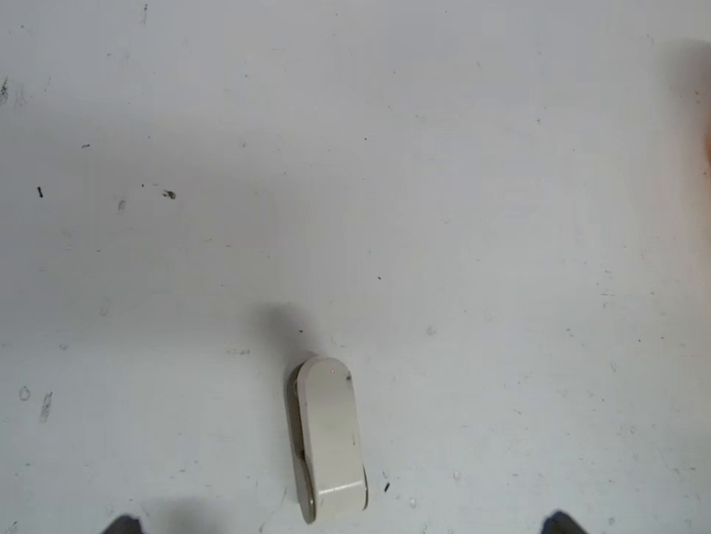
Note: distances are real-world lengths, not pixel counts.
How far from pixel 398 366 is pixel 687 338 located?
200 millimetres

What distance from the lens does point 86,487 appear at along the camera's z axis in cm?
21.1

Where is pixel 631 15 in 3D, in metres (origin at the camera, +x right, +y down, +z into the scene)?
(0.228, -0.195, 0.414)

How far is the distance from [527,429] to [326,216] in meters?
0.156

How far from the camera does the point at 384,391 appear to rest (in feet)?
0.857

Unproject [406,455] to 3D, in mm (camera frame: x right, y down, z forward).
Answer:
(26, 89, 254)

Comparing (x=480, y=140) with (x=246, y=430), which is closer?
(x=246, y=430)

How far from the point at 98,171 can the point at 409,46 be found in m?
0.213

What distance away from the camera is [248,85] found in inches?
11.52

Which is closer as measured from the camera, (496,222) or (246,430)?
(246,430)

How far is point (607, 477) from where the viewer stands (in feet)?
0.928

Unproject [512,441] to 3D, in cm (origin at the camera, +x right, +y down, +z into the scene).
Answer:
(8.4, 8.8, 27.3)

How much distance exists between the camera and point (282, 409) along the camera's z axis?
0.800 feet

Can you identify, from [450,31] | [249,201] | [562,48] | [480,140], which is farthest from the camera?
[562,48]

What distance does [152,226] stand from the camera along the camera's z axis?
0.826 ft

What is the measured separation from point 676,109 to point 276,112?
31.5 centimetres

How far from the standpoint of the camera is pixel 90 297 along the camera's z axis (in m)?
0.233

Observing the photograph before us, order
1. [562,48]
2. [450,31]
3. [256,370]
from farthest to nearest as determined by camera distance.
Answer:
[562,48], [450,31], [256,370]

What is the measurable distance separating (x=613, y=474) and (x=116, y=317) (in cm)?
27.6

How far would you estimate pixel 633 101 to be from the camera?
383mm

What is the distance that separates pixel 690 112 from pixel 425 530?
36.0 cm

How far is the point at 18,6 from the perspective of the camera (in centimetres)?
26.6

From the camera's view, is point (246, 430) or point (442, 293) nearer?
point (246, 430)
